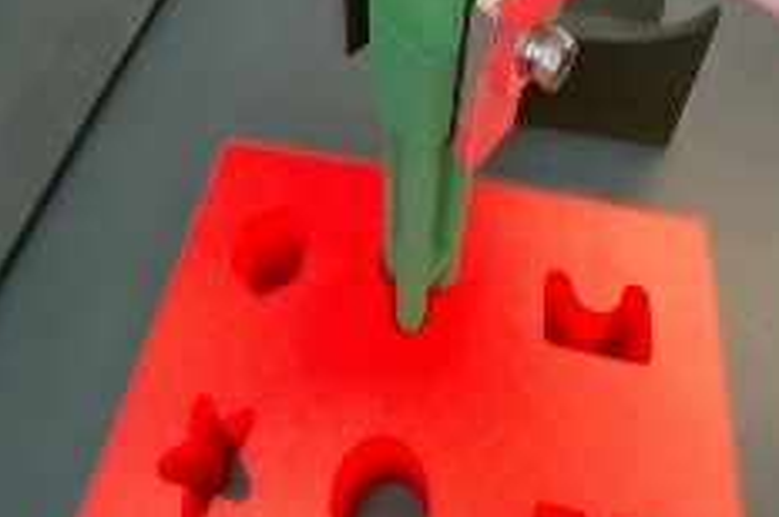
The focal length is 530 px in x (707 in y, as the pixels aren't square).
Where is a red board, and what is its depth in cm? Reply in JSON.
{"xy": [532, 411], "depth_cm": 19.4}
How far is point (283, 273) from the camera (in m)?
0.27
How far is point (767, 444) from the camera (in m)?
0.23
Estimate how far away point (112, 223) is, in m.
0.32
